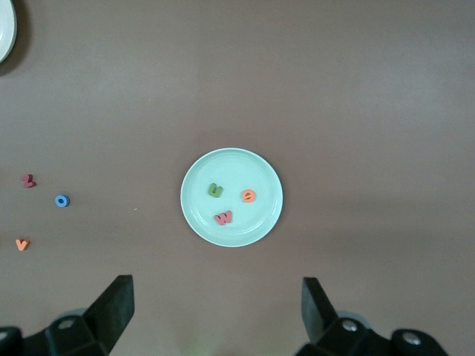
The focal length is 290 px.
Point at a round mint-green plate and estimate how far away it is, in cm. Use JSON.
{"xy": [236, 170], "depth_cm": 56.4}
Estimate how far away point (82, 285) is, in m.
0.63
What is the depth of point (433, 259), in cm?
58.6
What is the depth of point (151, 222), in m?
0.60
